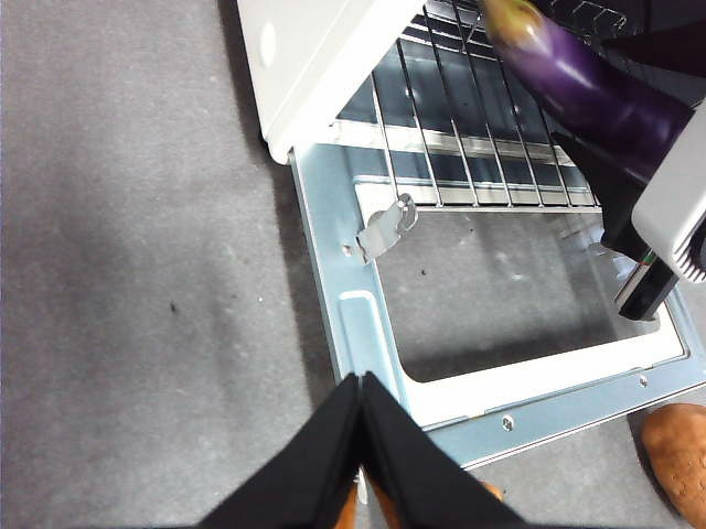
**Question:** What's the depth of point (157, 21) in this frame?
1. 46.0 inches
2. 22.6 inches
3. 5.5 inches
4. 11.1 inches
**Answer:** 4.

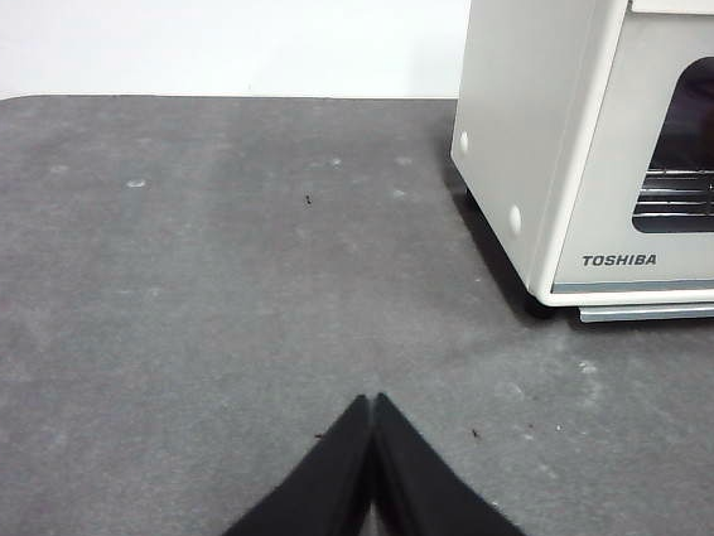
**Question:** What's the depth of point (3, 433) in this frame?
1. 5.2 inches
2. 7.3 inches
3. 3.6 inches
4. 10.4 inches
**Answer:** 4.

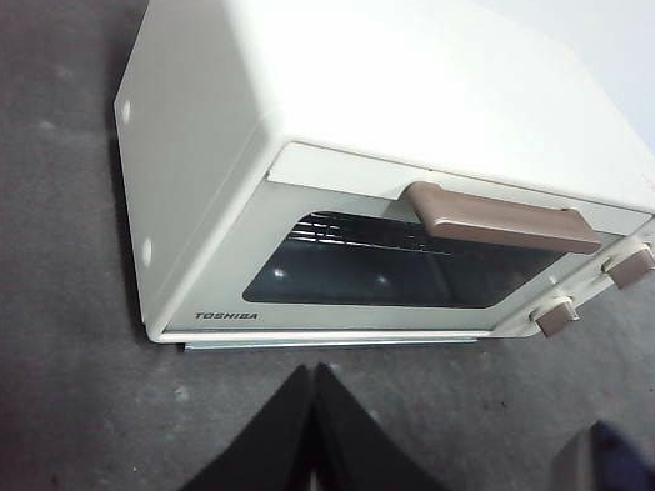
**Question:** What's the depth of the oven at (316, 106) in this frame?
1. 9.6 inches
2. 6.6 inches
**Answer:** 1.

